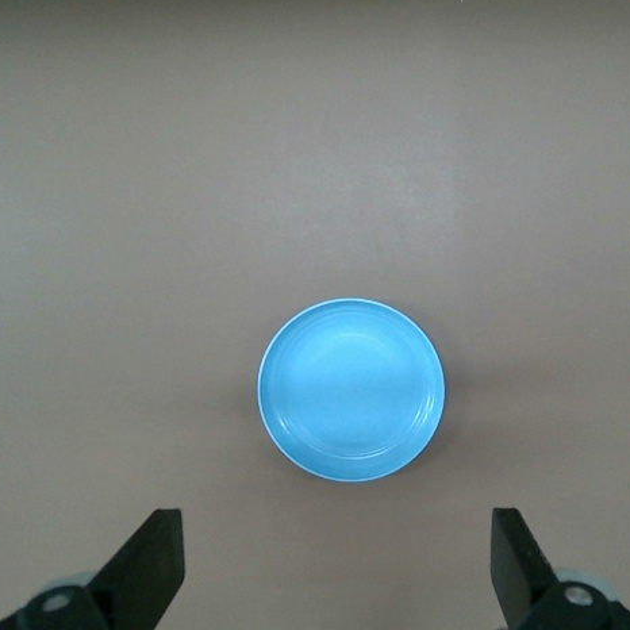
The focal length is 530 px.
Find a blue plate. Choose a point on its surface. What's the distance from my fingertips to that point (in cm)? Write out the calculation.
Where the fingertips would meet: pixel (339, 520), depth ≈ 16.4 cm
Blue plate: pixel (350, 390), depth ≈ 57.2 cm
Ahead = object depth - fingertip depth = 57.2 - 16.4 = 40.8 cm
Right of the fingertips ≈ -1.3 cm
Down from the fingertips ≈ 1.2 cm
Straight-line distance = √(ahead² + right² + down²) = √(40.8² + (-1.3)² + 1.2²) = 40.8 cm
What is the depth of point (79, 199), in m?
0.56
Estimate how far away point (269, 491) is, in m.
0.59
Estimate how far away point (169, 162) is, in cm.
55.7
